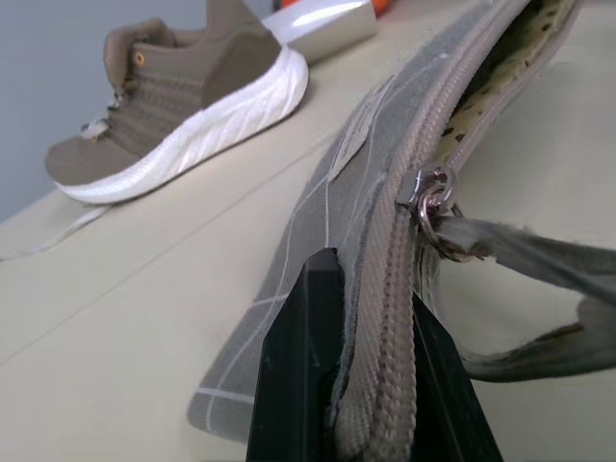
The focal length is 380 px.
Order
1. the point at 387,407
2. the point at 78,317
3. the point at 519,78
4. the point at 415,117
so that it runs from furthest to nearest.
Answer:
the point at 78,317
the point at 519,78
the point at 415,117
the point at 387,407

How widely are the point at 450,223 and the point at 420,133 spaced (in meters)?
0.022

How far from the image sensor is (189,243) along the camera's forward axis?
0.790 feet

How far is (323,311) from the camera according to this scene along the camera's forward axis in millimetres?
65

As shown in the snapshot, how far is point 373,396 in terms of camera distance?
0.184ft

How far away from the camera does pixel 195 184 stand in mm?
314

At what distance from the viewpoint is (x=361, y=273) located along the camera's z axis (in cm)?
6.7

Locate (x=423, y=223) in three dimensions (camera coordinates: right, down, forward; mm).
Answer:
(22, -2, 70)

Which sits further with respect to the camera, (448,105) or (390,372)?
(448,105)

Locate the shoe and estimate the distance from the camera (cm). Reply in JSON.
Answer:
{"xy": [184, 106], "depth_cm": 31.4}

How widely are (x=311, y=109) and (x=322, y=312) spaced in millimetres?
285

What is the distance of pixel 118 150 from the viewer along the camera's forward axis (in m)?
0.331

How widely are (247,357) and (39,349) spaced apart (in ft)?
0.551

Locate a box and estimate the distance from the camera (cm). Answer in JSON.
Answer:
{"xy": [319, 20], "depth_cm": 35.1}

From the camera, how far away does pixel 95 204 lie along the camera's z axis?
36.7 cm

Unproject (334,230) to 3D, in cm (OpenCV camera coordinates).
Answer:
(0.8, -0.1, 11.2)

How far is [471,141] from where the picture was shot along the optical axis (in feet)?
0.297

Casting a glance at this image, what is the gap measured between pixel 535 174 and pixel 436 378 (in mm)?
121

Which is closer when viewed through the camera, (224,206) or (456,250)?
(456,250)
